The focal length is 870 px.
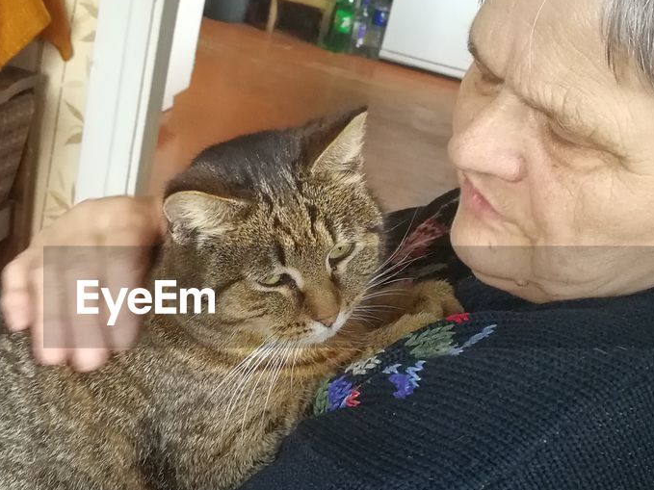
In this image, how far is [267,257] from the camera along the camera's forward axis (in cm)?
101

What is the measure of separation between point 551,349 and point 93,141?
1.77 metres

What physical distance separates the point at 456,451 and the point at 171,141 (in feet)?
9.36

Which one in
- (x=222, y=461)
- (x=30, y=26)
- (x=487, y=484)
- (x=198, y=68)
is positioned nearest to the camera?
(x=487, y=484)

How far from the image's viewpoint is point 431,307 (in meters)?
0.92

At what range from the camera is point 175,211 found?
0.95 metres

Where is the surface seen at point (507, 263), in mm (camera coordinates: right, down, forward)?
(156, 17, 783)

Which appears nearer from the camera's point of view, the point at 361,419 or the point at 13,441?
the point at 361,419

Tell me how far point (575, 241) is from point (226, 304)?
0.43 meters

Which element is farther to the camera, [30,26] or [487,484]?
[30,26]

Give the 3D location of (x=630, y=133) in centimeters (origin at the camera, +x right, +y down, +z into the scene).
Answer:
(21, -8, 65)

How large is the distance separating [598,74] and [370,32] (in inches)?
189

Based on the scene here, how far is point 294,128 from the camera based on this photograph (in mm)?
1181

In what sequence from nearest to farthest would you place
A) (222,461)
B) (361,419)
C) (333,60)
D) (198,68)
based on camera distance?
(361,419) → (222,461) → (198,68) → (333,60)

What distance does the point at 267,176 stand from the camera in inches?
40.7

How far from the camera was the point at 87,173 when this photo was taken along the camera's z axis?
2.24 meters

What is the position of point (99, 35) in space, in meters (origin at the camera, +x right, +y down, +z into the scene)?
(-0.55, -0.51, 2.08)

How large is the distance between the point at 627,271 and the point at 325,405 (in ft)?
0.90

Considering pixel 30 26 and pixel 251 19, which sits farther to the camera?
pixel 251 19

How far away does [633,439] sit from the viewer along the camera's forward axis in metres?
0.59

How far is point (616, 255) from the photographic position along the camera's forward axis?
713mm

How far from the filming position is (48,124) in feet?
7.31

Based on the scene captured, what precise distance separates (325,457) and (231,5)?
4423 millimetres
